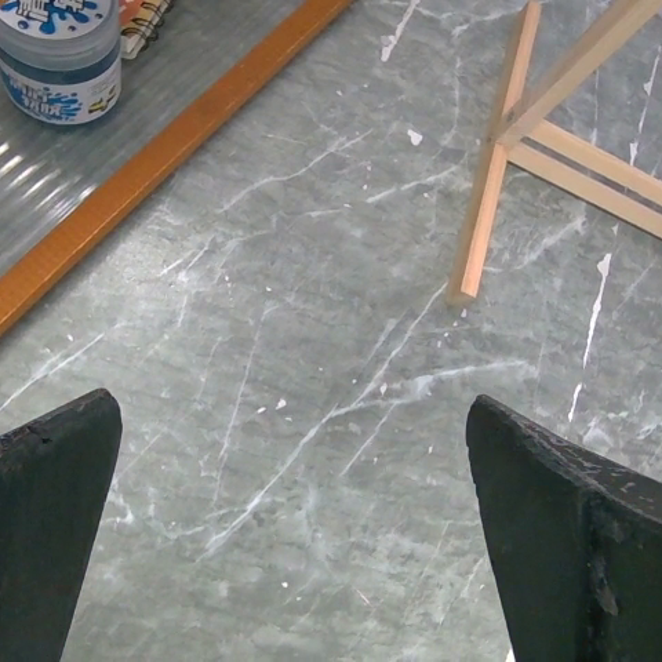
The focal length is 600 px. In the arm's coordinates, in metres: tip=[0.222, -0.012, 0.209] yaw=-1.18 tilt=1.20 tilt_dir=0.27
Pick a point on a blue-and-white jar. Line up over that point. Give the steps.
Blue-and-white jar: pixel (55, 37)
Going straight down, the gripper lands at: (193, 463)
Gap right in the picture ≈ -0.090 m
Gap up in the picture ≈ 0.188 m
Picture right, in the arm's axes = (cos(yaw), sin(yaw)) = (cos(-1.18), sin(-1.18)) = (0.381, -0.925)
Picture up, in the arm's axes = (-sin(yaw), cos(yaw)) = (0.925, 0.381)
Move = gap right * picture right + gap up * picture up = -0.090 * (0.381, -0.925) + 0.188 * (0.925, 0.381) = (0.140, 0.155) m
Target = tip + move = (0.222, -0.012) + (0.140, 0.155) = (0.362, 0.143) m
Distance to move = sqrt(0.140^2 + 0.155^2) = 0.209 m
Already lined up (within 0.02 m)? 0.209 >= 0.02, so no
